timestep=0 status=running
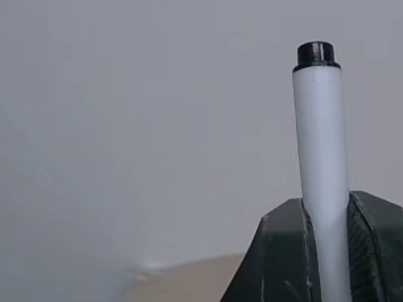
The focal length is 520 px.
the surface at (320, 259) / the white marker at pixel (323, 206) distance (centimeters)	0.9
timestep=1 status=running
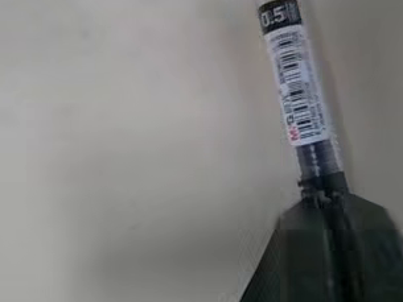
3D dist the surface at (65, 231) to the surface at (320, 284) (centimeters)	5.7
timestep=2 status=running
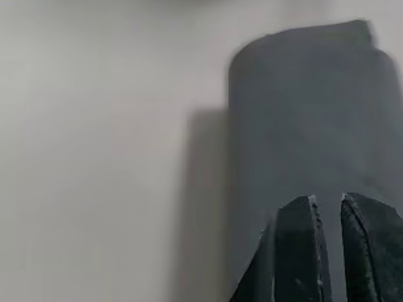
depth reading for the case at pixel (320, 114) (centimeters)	15.0
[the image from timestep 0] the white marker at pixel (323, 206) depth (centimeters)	8.8
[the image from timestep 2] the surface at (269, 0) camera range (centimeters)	24.2
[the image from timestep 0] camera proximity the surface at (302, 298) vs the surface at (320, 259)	surface at (302, 298)
